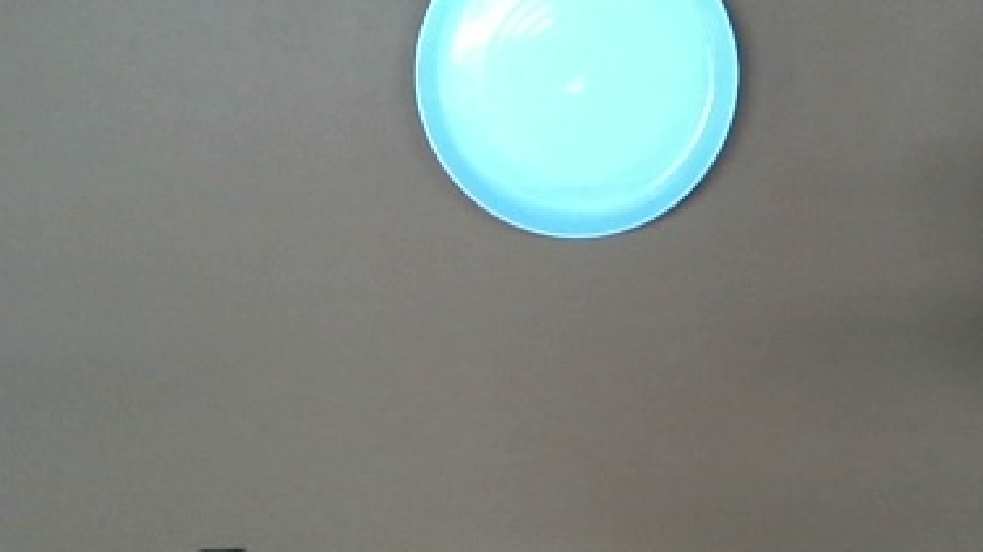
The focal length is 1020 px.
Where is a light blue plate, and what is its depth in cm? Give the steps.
Pixel: (579, 48)
Opposite edges: (416, 74), (738, 74)
Size in pixels = 738 − 416 = 322 px
Actual size ≈ 18.5 cm
Distance = focal length × actual size / size in pixels = 1020 × 18.5 / 322 = 58.6 cm
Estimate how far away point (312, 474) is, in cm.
64.2
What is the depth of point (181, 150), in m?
0.617
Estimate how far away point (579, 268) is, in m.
0.612
